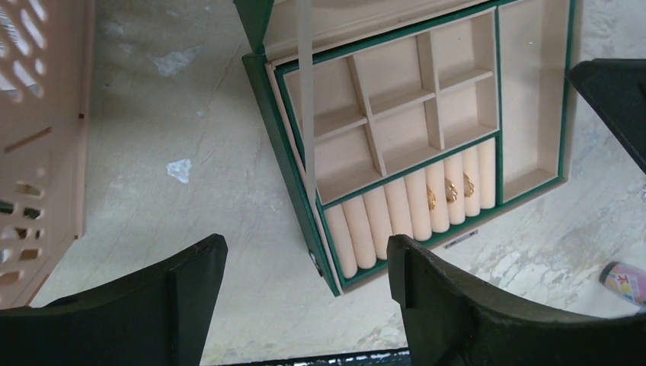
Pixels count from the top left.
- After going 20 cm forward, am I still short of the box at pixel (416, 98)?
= No
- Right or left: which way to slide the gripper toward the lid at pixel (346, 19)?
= right
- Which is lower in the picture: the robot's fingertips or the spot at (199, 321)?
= The spot at (199, 321)
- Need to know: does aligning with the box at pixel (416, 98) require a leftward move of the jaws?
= No
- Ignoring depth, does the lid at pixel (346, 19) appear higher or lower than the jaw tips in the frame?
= Higher
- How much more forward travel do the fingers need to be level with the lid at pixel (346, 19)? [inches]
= 4.0
